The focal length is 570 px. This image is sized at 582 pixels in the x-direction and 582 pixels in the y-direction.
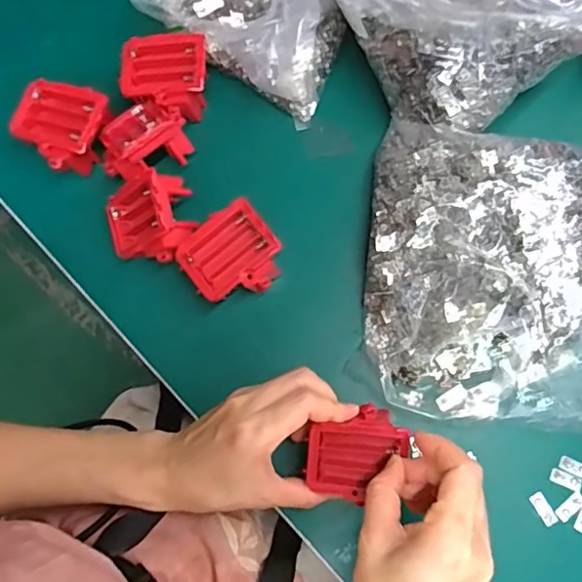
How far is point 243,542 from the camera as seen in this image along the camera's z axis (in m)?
0.412

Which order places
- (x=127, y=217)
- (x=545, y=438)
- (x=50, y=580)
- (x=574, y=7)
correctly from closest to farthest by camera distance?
(x=50, y=580), (x=574, y=7), (x=545, y=438), (x=127, y=217)

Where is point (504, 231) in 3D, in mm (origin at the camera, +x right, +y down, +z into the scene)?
(154, -42, 397)

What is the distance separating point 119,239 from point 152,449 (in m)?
0.160

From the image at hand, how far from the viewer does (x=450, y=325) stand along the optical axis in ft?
1.347

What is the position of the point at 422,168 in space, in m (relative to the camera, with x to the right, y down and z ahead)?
(0.096, -0.089, 0.408)

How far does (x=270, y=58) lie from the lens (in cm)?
41.5

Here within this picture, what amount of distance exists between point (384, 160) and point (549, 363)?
0.197 m

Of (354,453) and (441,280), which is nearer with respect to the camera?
(354,453)

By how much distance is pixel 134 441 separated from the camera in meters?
0.388

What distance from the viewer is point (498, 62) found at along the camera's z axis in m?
0.402

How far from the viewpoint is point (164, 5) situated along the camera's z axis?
1.532ft

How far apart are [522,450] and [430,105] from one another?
0.263m

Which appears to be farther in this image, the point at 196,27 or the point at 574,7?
the point at 196,27

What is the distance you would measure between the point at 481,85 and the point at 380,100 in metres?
0.084

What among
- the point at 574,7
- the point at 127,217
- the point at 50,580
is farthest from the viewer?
the point at 127,217

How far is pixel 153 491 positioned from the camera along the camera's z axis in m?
0.371

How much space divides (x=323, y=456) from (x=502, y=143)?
258 millimetres

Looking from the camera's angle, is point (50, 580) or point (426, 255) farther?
point (426, 255)

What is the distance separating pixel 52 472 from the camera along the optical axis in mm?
387

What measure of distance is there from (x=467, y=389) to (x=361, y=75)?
264 millimetres

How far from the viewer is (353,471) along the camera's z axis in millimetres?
370

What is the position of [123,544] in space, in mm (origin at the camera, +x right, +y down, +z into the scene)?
(-109, 167, 379)
